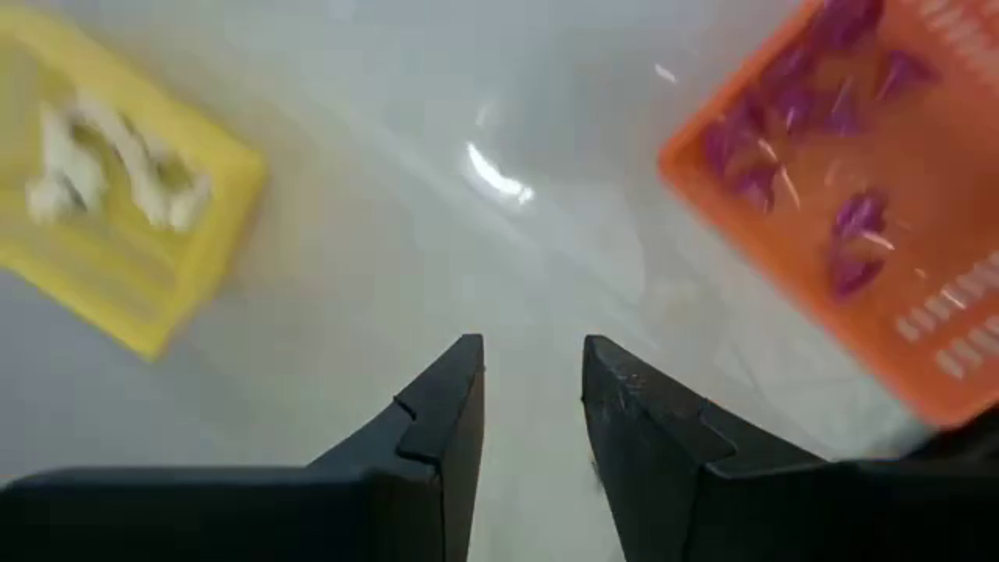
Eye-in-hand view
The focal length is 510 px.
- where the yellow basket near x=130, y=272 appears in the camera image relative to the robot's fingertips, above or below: above
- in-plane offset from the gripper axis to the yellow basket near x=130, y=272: left: 21 centimeters, down: 4 centimeters
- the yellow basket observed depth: 27 centimeters
